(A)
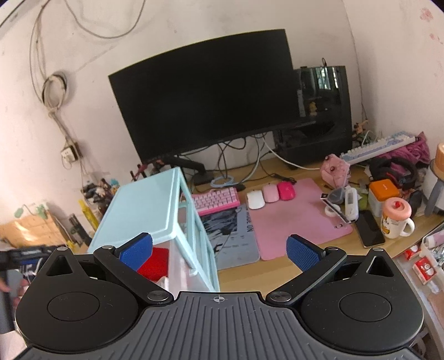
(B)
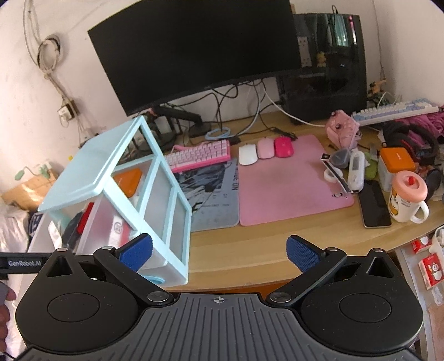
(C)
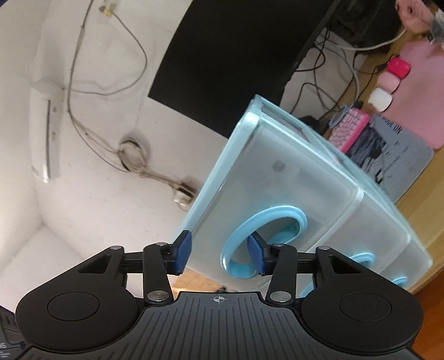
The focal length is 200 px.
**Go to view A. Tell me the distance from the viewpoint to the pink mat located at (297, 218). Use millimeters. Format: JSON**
{"result_mm": 605}

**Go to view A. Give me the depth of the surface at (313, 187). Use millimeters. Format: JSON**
{"result_mm": 713}

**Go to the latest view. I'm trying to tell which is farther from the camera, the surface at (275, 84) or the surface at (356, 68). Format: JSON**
{"result": "surface at (356, 68)"}

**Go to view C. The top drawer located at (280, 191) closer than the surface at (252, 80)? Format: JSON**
{"result": true}

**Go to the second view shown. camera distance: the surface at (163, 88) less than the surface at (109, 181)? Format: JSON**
{"result": false}

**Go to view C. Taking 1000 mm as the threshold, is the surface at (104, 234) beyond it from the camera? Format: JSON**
{"result": true}

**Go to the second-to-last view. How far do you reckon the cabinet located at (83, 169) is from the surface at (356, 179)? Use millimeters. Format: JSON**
{"result_mm": 556}

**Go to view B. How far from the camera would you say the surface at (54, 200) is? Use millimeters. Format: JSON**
{"result_mm": 232}

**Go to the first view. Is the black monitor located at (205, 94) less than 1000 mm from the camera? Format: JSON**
{"result": true}

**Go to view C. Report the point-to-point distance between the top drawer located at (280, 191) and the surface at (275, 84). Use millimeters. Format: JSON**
{"result_mm": 462}

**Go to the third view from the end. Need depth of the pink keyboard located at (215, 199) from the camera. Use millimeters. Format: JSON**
{"result_mm": 776}

